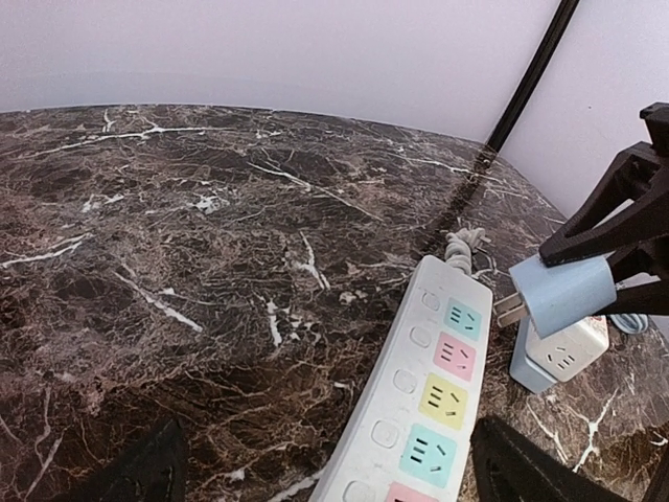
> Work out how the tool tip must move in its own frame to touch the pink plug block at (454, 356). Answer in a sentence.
Measured from the fingertips in the gripper's frame, the pink plug block at (454, 356) lies 0.091m right, 0.082m down and 0.131m forward.
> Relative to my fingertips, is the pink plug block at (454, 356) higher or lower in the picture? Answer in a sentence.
In the picture, the pink plug block at (454, 356) appears higher than the fingertips.
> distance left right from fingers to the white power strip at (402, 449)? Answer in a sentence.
That's 0.042m right.
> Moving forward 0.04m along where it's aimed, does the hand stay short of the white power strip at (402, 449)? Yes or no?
yes
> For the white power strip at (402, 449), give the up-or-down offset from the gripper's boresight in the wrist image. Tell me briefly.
Roughly 0.092m down.
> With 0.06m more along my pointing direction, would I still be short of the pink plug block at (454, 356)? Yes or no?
yes
